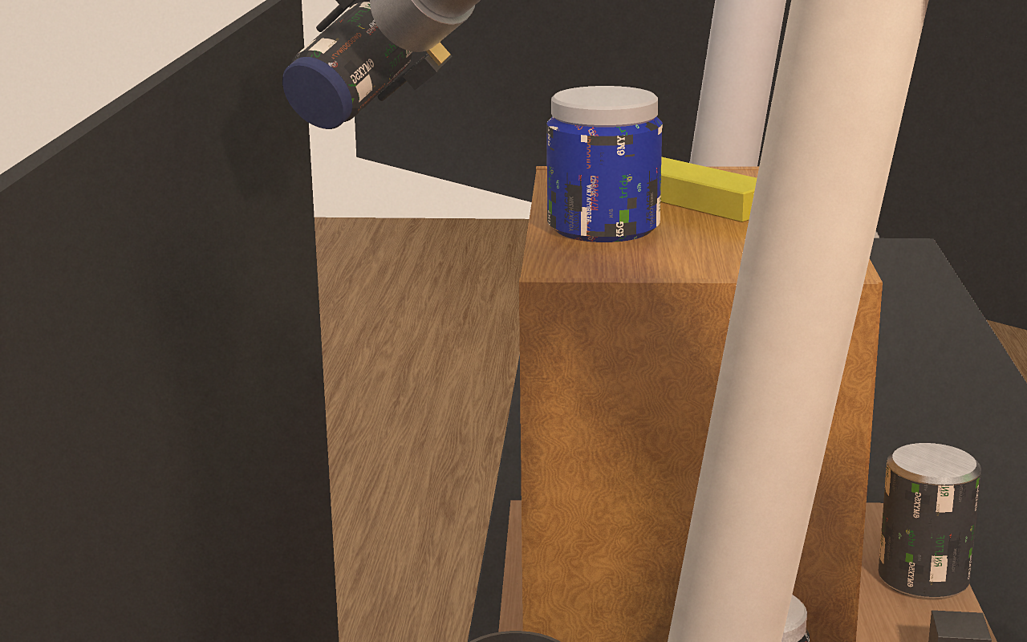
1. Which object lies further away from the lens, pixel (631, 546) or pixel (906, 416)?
pixel (906, 416)
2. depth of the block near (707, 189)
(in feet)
approximately 3.8 feet
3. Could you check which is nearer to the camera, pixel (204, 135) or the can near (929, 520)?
the can near (929, 520)
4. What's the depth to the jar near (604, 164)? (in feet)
approximately 3.6 feet
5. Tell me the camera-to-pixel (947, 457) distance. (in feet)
approximately 4.1 feet
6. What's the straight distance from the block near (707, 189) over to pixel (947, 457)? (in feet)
approximately 1.0 feet
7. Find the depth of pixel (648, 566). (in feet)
approximately 3.6 feet
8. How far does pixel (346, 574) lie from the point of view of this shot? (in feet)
approximately 10.5 feet
